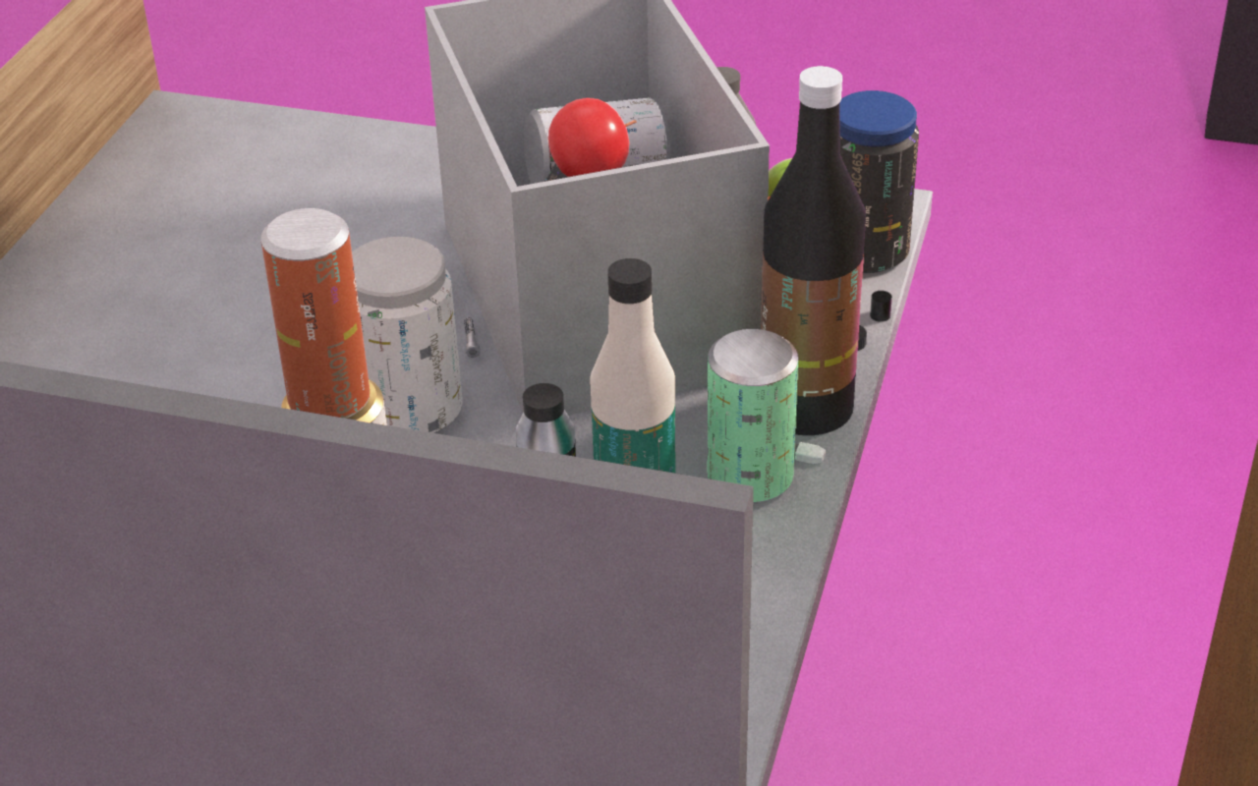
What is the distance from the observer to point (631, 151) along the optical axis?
1655 mm

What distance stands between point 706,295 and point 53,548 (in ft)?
1.931

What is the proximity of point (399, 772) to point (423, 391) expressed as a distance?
41.1cm

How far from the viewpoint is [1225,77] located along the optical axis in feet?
11.478

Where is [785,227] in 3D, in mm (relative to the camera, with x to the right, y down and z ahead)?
(115, -122, 1459)

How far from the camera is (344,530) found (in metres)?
1.083

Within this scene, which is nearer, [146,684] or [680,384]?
[146,684]

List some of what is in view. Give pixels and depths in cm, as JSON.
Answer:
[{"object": "can", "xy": [316, 312], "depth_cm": 120.9}, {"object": "bolt", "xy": [471, 339], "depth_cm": 166.0}]

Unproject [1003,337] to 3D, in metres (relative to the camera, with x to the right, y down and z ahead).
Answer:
(0.593, -0.088, 3.141)

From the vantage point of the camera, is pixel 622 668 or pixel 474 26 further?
pixel 474 26

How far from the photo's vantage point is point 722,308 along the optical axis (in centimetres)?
157.6

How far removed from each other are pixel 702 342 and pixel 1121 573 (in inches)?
52.02

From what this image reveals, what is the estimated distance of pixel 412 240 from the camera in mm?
1540

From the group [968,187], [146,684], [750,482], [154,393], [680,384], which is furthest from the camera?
[968,187]

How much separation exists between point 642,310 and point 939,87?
251.2 centimetres

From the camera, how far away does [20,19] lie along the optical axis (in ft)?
13.247

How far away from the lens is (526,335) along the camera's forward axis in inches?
60.40

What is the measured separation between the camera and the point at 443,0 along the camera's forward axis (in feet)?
13.325
